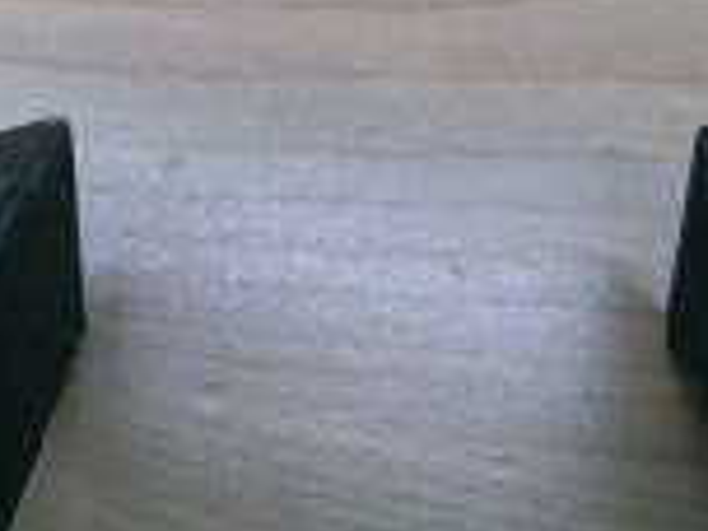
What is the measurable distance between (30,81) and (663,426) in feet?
0.261

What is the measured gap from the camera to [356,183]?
11.4 cm

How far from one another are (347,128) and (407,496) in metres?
0.042

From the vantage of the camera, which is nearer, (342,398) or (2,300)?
(2,300)

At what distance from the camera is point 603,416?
105 millimetres

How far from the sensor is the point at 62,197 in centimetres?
8.7

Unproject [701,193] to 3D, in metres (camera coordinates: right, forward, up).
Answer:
(0.030, 0.089, 0.006)

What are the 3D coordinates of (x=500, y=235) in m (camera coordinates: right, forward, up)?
(0.016, 0.113, 0.004)

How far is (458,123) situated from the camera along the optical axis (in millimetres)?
118

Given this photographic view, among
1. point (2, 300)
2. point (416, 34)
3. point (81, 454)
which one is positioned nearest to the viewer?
point (2, 300)

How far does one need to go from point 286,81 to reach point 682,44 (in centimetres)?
4.9

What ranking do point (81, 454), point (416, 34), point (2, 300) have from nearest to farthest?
point (2, 300)
point (81, 454)
point (416, 34)

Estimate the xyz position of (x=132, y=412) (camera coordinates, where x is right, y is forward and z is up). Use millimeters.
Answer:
(-22, 103, -15)

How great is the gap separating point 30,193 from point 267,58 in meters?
0.048

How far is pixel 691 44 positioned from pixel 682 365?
42 mm

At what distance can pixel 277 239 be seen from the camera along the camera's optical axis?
111mm

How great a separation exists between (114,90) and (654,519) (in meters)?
0.074

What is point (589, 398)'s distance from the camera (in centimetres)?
10.6

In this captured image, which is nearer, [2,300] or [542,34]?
[2,300]

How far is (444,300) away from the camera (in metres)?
0.109

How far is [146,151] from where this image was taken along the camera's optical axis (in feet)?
0.375

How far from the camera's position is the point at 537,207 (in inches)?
4.50
